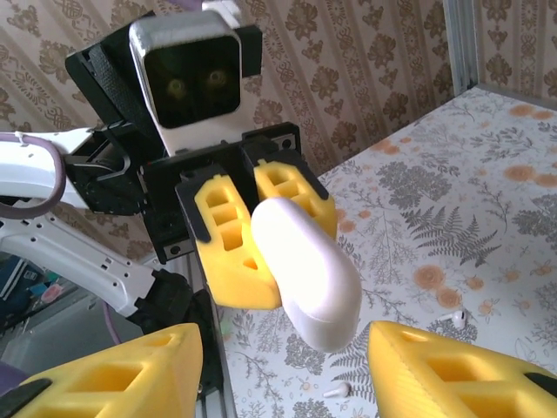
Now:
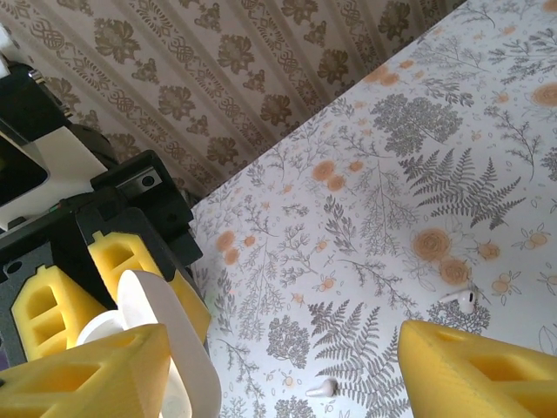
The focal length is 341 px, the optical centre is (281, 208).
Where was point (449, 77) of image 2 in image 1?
[440, 153]
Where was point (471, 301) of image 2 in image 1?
[462, 319]
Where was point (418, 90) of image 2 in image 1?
[415, 160]
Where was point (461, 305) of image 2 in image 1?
[455, 322]
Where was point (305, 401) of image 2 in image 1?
[322, 402]
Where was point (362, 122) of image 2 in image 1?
[369, 180]
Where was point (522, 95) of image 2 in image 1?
[496, 171]
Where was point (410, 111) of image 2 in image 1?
[409, 175]
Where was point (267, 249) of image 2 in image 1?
hidden
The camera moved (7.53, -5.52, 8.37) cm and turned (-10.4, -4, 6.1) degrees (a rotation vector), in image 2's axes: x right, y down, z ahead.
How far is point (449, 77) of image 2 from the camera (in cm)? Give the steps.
In image 1: (440, 153)
Lens distortion: small
With the camera's turn undone = (440, 153) rotated by (10.4, 4, -6.1) degrees = (469, 64)
Shift in x = 469 - 449 = 20 px
Pixels from centre = 469 - 281 = 188 px
Depth = (focal length * move right - pixels from centre * move ahead) / shift = (341 * 7.53 - 188 * 8.37) / 20 = (2567.73 - 1573.56) / 20 = 994.17 / 20 = 49.7 cm
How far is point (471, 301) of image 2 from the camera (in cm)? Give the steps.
In image 1: (462, 319)
Lens distortion: small
With the camera's turn undone = (462, 319) rotated by (10.4, 4, -6.1) degrees = (494, 236)
Shift in y = 236 - 301 = -65 px
Pixels from centre = 236 - 208 = 28 px
Depth = (focal length * move down - pixels from centre * move ahead) / shift = (341 * (-5.52) - 28 * 8.37) / (-65) = (-1882.32 - 234.36) / (-65) = -2116.68 / (-65) = 32.6 cm
